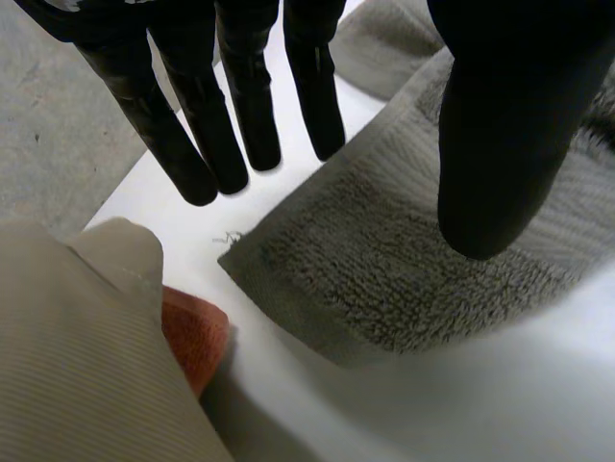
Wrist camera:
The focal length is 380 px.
From where this photo was taken, how far away is the point at x=71, y=172? The camera is 457 millimeters from the point at x=71, y=172.
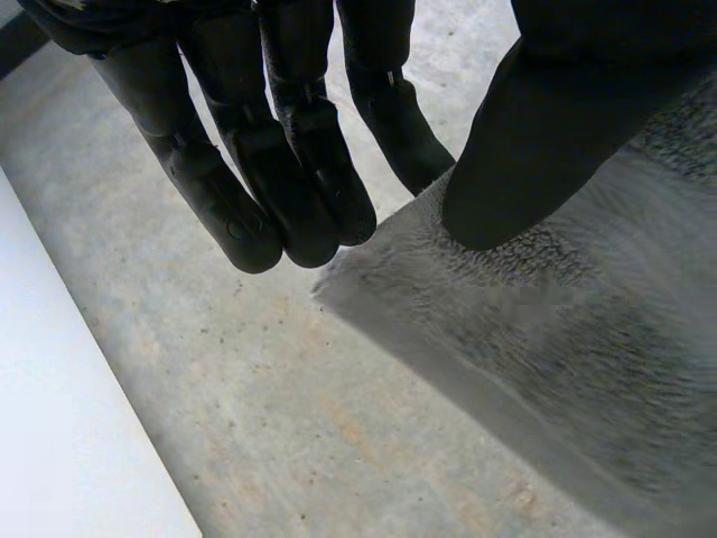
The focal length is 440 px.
From where this photo was taken, how far away is the point at x=328, y=425? The camera is 577 millimeters from the point at x=328, y=425.
